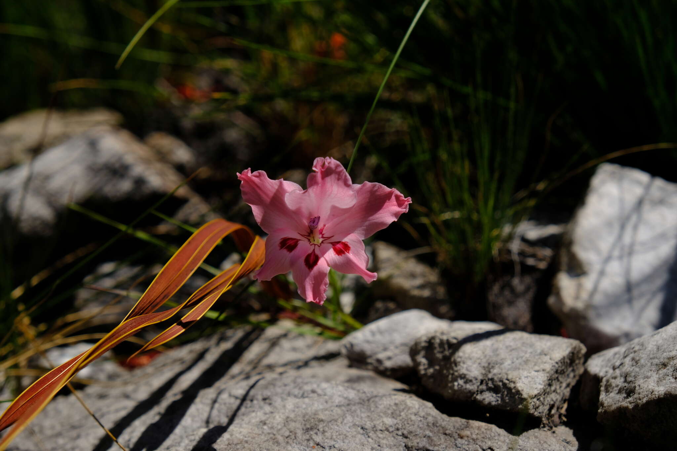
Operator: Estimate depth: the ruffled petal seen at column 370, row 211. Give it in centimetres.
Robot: Close to 21.1 centimetres.
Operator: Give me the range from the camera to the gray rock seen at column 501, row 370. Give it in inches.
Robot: About 8.7 inches.
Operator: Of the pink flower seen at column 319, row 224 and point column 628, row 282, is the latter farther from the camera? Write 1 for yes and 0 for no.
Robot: 1
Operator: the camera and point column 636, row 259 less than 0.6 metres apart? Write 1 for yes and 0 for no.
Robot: 1
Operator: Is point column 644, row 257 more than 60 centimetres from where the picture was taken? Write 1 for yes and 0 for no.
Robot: 0
